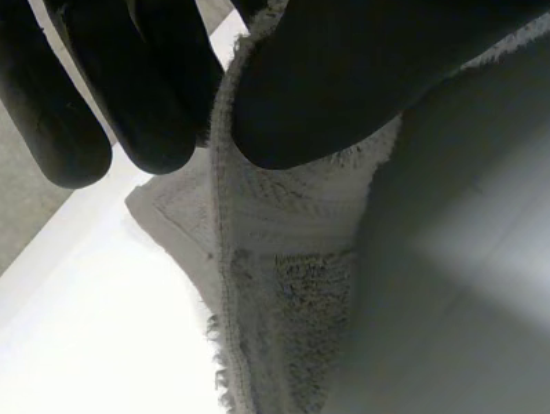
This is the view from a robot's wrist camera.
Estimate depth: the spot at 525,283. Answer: 7.0 inches
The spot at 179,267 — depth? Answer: 13.4 inches
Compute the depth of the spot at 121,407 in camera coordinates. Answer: 11.3 inches
